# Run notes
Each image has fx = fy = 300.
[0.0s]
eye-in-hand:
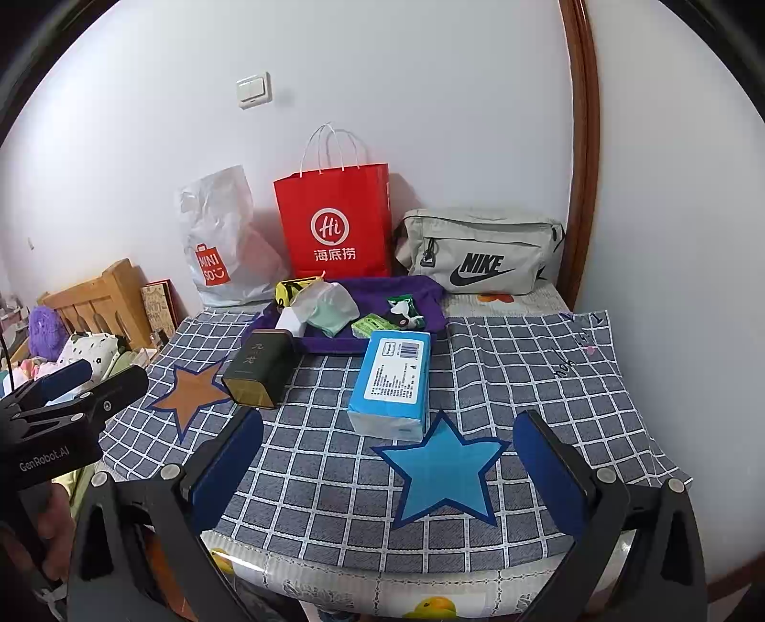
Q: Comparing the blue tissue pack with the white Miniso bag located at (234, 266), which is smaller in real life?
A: the blue tissue pack
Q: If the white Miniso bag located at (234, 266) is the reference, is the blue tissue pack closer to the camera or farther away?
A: closer
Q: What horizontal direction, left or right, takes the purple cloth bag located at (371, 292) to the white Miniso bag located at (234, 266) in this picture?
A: left
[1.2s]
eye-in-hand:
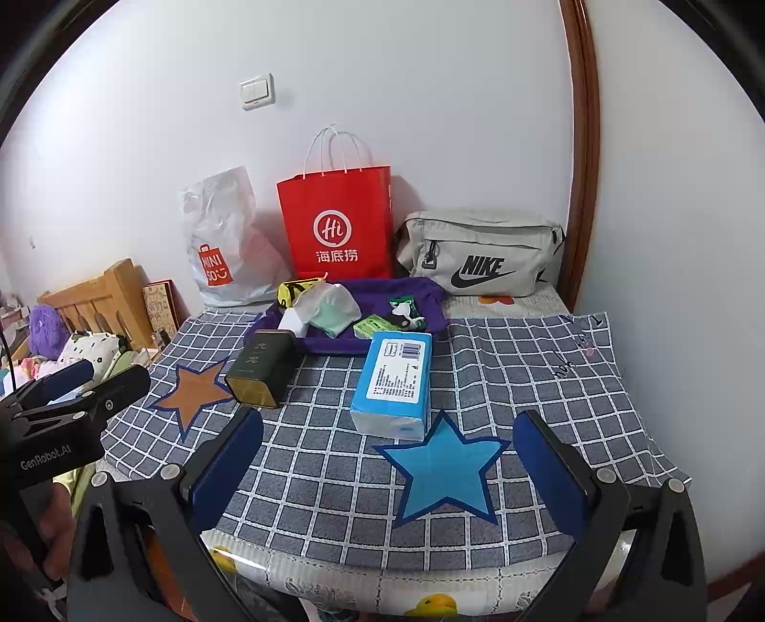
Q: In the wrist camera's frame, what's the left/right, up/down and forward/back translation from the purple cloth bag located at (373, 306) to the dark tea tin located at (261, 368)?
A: 15.4 centimeters left, 10.3 centimeters down, 22.1 centimeters back
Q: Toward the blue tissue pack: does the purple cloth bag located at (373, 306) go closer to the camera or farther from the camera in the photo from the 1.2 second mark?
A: closer
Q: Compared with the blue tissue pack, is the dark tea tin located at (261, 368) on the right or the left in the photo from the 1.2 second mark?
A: left
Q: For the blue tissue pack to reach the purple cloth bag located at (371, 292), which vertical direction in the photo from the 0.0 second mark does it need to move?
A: up
